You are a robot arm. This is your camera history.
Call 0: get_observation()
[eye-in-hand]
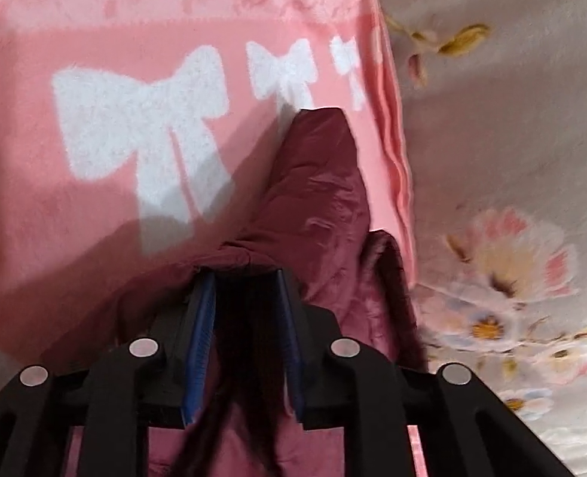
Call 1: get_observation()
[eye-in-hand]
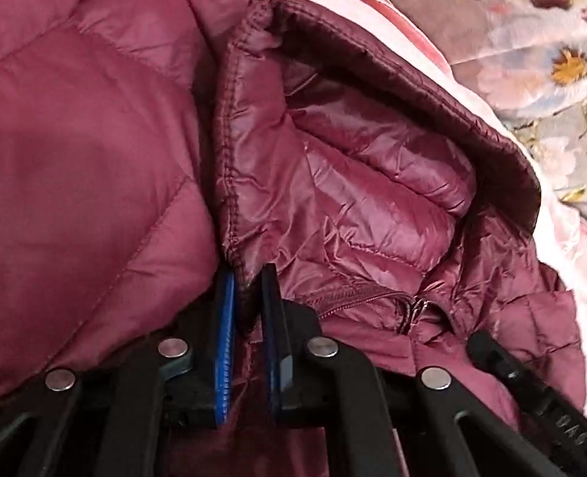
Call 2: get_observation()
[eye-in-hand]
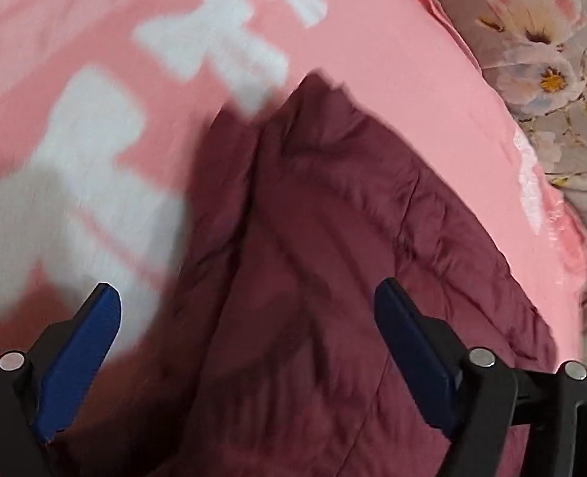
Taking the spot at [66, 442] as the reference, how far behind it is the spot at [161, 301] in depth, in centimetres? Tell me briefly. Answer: About 4.2 cm.
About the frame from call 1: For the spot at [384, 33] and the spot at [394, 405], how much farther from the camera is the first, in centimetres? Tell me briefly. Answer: The spot at [384, 33] sits 21.3 cm further back.
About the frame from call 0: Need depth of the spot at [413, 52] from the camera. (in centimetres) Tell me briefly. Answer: Maybe 40.0 cm.
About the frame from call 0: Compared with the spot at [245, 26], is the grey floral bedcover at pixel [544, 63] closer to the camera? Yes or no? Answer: no
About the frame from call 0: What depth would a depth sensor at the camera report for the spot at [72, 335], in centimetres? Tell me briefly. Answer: That's 10.8 cm.
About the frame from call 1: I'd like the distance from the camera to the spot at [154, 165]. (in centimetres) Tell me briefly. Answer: The depth is 10.3 cm.
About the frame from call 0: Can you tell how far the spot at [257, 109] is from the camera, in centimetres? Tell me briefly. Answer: 23.0 cm, roughly.
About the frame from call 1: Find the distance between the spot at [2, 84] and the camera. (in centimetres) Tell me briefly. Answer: Around 7.2 cm.
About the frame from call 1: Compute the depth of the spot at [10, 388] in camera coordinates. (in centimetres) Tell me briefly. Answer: 6.7 cm, roughly.
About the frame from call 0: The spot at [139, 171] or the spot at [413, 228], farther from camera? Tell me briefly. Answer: The spot at [413, 228] is farther.
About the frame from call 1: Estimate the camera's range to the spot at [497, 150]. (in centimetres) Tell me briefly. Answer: The depth is 19.3 cm.
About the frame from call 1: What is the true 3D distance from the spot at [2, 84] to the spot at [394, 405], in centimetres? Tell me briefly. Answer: Roughly 13.1 cm.
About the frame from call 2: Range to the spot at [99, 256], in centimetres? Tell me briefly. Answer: 12.7 cm, roughly.
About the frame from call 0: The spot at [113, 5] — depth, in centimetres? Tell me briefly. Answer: Maybe 12.2 cm.
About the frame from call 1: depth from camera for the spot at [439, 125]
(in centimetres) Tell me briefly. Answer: I'd say 18.5 cm.
